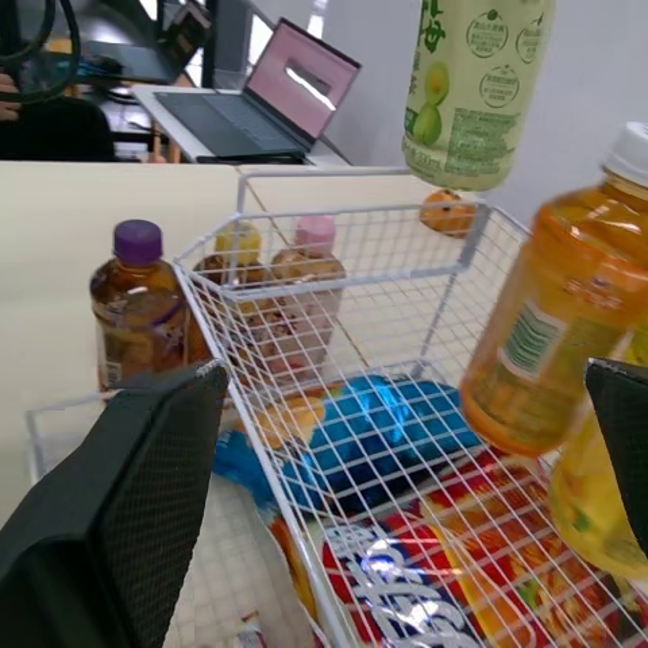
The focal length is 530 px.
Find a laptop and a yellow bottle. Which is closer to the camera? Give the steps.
Laptop: pixel (300, 81), depth: about 112.3 cm
Yellow bottle: pixel (597, 257), depth: about 19.7 cm
Compare the depths: 19.7 < 112.3
Closer: yellow bottle
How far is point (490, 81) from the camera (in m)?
0.24
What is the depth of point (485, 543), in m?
0.28
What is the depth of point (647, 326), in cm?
18.0
